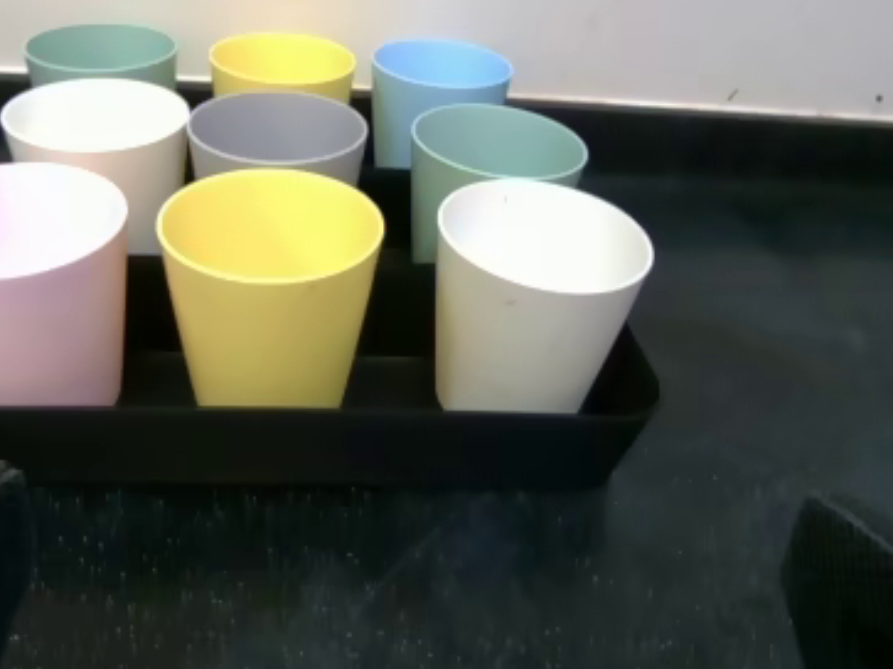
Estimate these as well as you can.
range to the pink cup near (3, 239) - 11.3 inches
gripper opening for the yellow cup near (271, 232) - 2.5 inches
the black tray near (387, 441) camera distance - 10.7 inches
